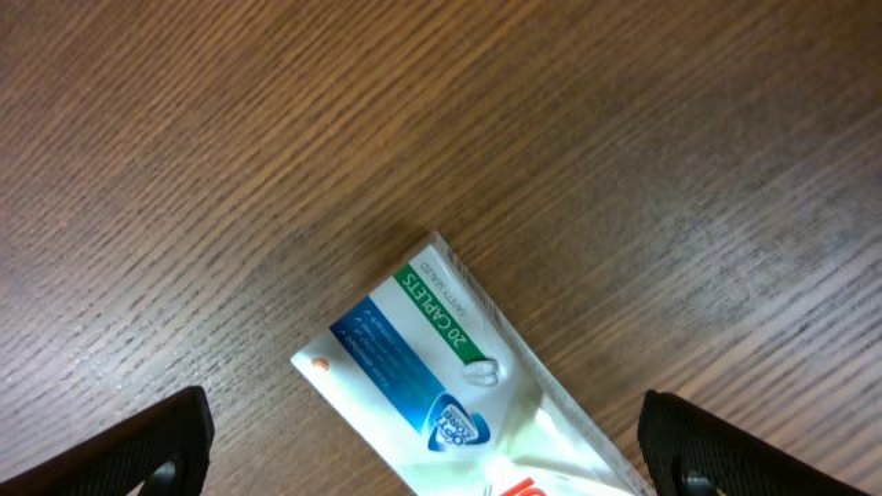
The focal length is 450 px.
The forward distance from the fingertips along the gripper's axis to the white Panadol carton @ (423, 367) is 2.1 cm.
